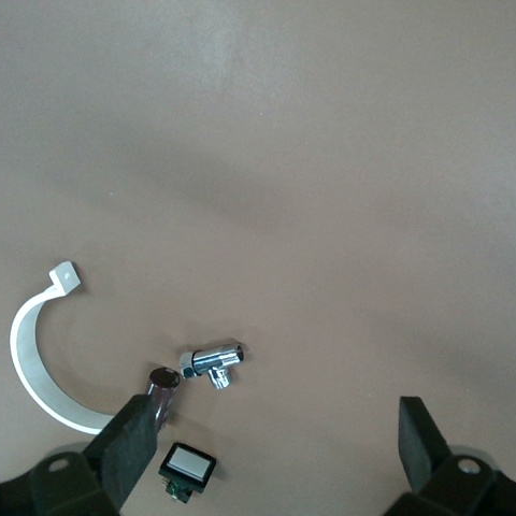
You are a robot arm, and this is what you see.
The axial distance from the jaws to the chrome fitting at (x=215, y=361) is 21.7 cm.
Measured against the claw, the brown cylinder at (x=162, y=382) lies left.
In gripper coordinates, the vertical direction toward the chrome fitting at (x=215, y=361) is down.
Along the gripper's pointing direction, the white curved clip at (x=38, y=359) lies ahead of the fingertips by 26.6 cm.
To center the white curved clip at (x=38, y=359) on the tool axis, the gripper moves 27.0 cm left and 6.4 cm down.
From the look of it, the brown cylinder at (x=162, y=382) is 39.9 cm from the camera.
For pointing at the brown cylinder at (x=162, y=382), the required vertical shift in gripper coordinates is down.
